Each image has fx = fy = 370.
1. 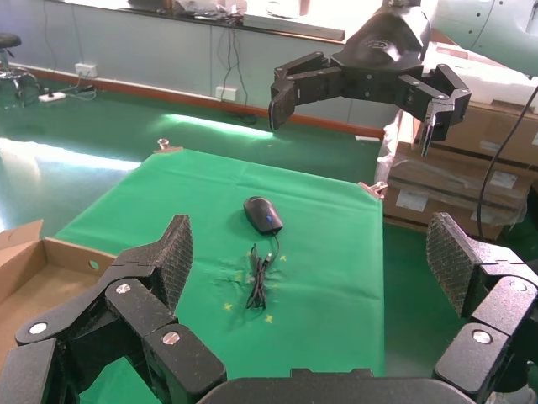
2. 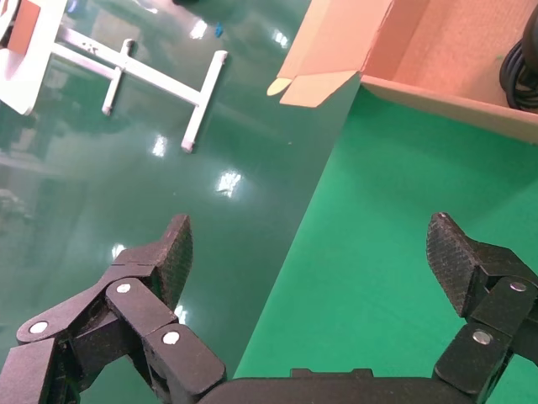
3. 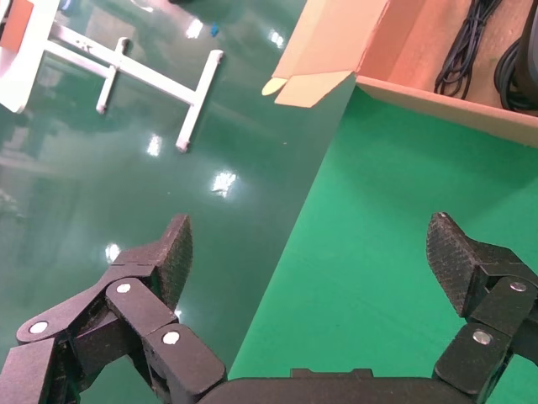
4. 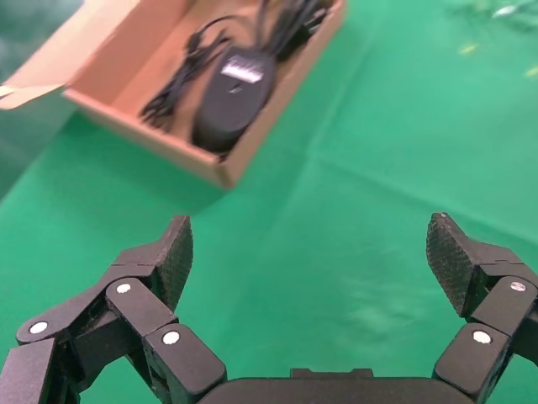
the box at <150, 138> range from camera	1.1 feet
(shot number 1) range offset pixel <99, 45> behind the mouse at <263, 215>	8.5 feet
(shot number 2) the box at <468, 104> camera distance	0.9 feet
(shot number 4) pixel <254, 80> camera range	1.1 feet
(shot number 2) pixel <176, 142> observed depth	5.1 feet
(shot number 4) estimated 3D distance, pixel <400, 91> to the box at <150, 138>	0.8 feet
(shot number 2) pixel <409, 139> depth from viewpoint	1.2 feet
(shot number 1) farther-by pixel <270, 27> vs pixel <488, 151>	4.0 feet
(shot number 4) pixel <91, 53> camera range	1.2 feet
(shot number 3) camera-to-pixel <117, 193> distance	5.4 feet
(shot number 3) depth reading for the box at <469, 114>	0.9 feet
